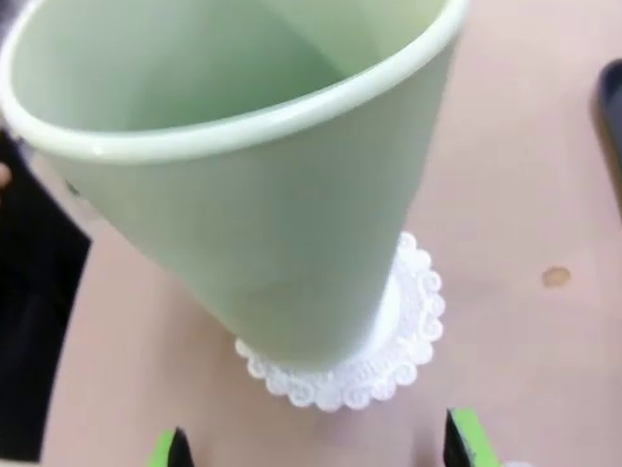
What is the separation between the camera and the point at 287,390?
19.4cm

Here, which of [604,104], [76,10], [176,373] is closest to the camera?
[76,10]

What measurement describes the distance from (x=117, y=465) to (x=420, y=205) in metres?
0.193

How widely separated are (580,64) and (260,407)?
0.305 meters

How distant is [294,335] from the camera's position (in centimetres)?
13.6

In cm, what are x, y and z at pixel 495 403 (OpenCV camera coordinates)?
(8.1, 7.2, 18.2)

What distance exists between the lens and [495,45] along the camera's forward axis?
0.293 metres

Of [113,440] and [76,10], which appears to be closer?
[76,10]

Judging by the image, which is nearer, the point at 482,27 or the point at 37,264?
the point at 482,27

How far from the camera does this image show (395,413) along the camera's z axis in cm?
18.5

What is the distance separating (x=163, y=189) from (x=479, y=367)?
6.77 inches

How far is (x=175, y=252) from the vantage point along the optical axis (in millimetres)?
83

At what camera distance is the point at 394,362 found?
196mm

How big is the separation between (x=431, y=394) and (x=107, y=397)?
0.150 metres

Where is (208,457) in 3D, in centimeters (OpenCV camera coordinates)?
(-4.4, 9.6, 18.2)

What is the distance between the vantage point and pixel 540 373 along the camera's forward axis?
0.186 metres

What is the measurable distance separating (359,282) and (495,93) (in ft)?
0.693

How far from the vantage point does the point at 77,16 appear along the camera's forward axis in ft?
0.287

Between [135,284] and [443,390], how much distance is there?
0.157 meters

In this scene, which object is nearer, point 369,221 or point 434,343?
point 369,221

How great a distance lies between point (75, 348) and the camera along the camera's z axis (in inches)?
8.35

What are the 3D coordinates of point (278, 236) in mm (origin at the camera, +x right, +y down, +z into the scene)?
(-5, 1, 79)

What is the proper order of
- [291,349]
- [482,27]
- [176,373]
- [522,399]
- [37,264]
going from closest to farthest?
[291,349] → [522,399] → [176,373] → [482,27] → [37,264]
